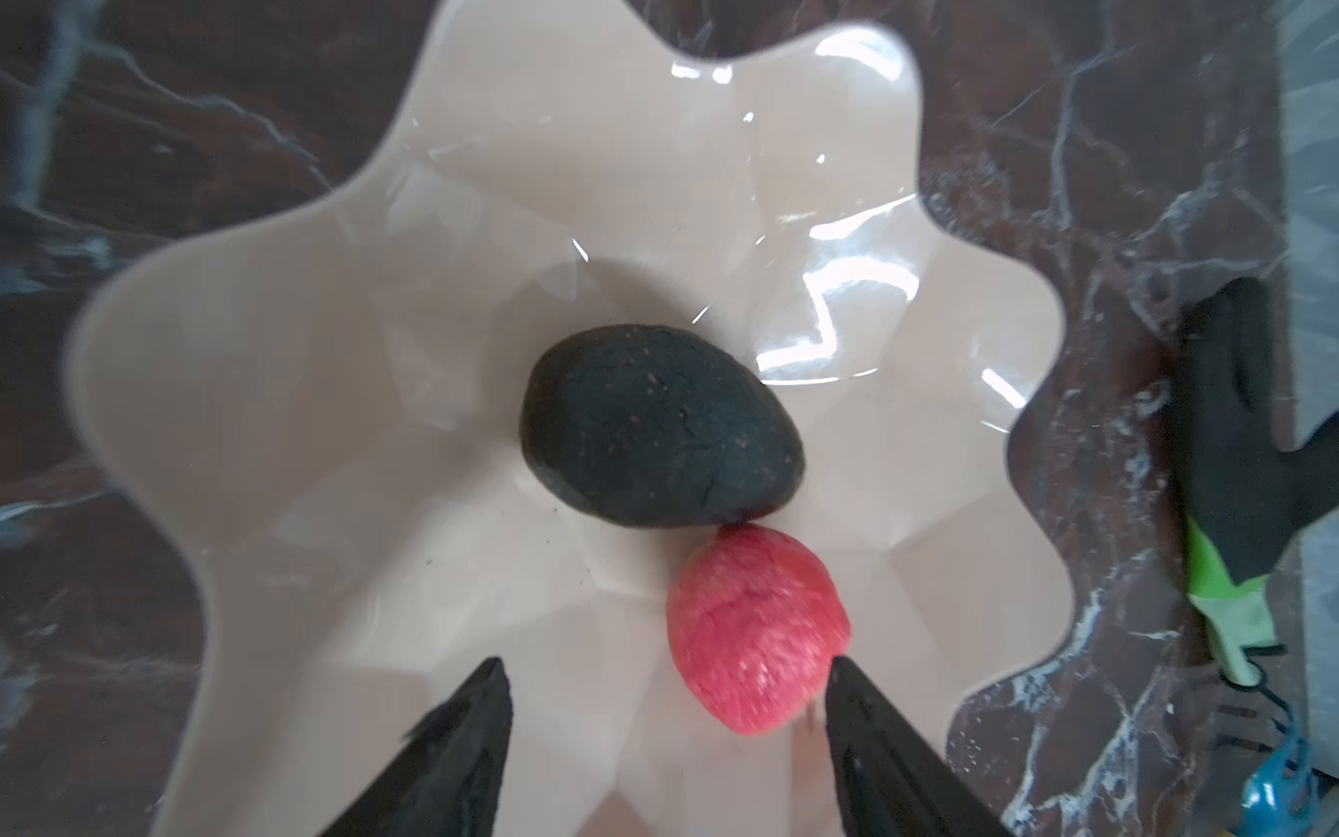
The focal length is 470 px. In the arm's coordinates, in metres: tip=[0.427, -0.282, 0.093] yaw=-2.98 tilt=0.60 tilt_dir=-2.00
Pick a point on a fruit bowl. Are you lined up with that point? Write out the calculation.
Fruit bowl: at (593, 178)
Going straight down, the gripper lands at: (585, 578)
Error right in the picture: about -0.006 m
Error up in the picture: about 0.114 m
Picture right, in the arm's axes = (cos(yaw), sin(yaw)) = (cos(-2.98), sin(-2.98)) = (-0.987, -0.161)
Picture up, in the arm's axes = (-sin(yaw), cos(yaw)) = (0.161, -0.987)
Move = error right * picture right + error up * picture up = -0.006 * (-0.987, -0.161) + 0.114 * (0.161, -0.987) = (0.024, -0.112) m
New position = tip + move = (0.427, -0.282) + (0.024, -0.112) = (0.451, -0.394) m
Distance to move = sqrt(0.024^2 + (-0.112)^2) = 0.115 m
Lined up (within 0.02 m)? 0.115 >= 0.02, so no
